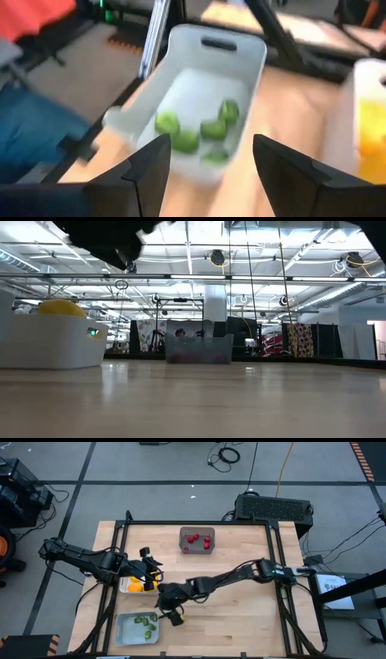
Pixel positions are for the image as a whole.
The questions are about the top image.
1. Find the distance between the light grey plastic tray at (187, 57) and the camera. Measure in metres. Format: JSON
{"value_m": 0.31}
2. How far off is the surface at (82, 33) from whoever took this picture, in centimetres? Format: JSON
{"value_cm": 203}
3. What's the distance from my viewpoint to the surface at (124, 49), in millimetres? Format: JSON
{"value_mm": 1831}
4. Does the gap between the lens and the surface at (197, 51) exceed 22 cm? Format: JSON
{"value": true}
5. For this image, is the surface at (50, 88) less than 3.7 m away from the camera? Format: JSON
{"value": true}
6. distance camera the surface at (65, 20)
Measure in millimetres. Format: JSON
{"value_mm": 1896}
